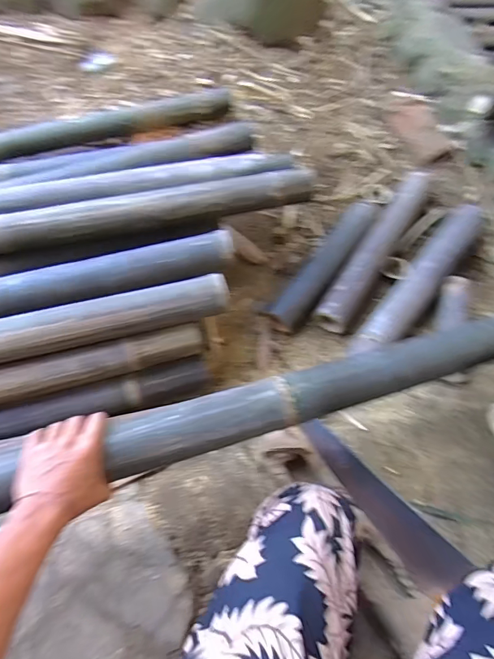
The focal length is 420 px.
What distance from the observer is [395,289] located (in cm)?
95.4

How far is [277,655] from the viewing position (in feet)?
1.36

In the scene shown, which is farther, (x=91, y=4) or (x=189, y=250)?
(x=91, y=4)

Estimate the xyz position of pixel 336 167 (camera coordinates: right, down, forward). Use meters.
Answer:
(0.243, -0.439, 1.146)

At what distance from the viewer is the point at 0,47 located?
4.152 feet

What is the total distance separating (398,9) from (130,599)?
162.6 cm

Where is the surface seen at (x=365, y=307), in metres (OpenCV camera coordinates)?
(0.271, -0.051, 0.968)

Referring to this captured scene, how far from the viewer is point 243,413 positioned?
0.57 m

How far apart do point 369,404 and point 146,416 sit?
48.1 centimetres

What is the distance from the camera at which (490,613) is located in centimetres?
44.9

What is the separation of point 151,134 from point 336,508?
106.0 cm

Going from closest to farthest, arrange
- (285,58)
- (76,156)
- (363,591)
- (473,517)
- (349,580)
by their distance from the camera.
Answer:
(349,580) < (363,591) < (473,517) < (76,156) < (285,58)

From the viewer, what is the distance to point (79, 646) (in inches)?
25.01

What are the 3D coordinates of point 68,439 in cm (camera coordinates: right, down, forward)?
(-20.8, 12.8, 49.1)

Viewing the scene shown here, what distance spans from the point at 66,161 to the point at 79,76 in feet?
1.29

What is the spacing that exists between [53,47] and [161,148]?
61.3 centimetres

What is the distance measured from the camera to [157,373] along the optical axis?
82.6cm

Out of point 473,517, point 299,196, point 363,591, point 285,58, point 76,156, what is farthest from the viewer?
point 285,58

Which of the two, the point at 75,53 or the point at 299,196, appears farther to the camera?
the point at 75,53

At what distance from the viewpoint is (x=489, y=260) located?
3.496 feet

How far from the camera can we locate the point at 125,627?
0.65m

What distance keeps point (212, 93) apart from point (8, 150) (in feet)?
1.90

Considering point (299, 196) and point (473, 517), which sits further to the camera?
point (299, 196)
